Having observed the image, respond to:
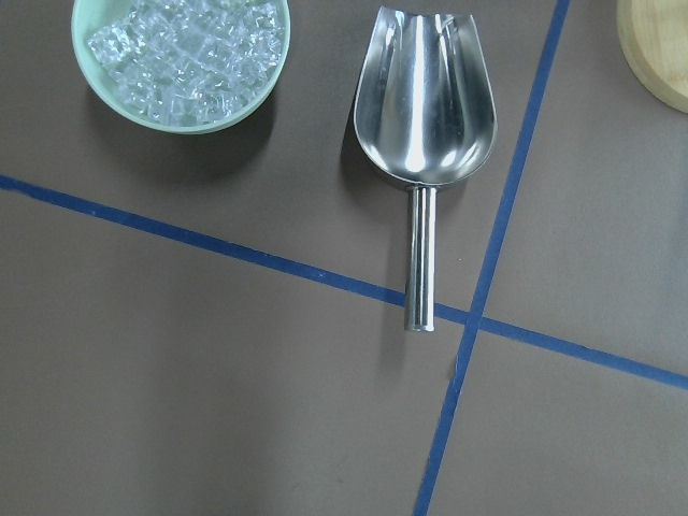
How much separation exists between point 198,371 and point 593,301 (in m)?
0.30

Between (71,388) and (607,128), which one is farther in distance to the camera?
(607,128)

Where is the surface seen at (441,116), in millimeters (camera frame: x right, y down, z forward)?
(67, -98, 350)

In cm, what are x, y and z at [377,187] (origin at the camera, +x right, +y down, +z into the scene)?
(2.4, -5.1, 37.1)

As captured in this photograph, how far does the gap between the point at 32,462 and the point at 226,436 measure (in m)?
0.14

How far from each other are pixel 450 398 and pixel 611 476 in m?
0.14

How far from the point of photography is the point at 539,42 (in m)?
0.39

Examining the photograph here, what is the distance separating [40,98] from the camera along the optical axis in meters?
0.36

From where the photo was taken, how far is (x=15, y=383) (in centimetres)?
34.8

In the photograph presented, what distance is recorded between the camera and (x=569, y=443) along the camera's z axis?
371 millimetres

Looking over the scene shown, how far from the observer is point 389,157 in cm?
33.8

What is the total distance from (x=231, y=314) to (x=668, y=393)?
335 mm

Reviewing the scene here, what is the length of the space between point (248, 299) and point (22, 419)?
17.8 cm

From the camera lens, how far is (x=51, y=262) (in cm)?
35.4

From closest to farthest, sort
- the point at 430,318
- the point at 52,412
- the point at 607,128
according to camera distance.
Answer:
1. the point at 430,318
2. the point at 52,412
3. the point at 607,128

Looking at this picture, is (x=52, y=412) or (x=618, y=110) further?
(x=618, y=110)

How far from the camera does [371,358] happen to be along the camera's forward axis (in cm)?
36.5

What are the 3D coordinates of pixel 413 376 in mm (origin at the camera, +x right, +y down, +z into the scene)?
(50, 89, 366)

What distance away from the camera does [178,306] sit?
0.36 m

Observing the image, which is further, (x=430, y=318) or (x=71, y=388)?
(x=71, y=388)

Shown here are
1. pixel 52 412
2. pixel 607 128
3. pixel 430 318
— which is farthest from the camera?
pixel 607 128

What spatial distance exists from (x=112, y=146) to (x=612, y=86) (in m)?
0.38

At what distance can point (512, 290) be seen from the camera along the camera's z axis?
0.37 metres
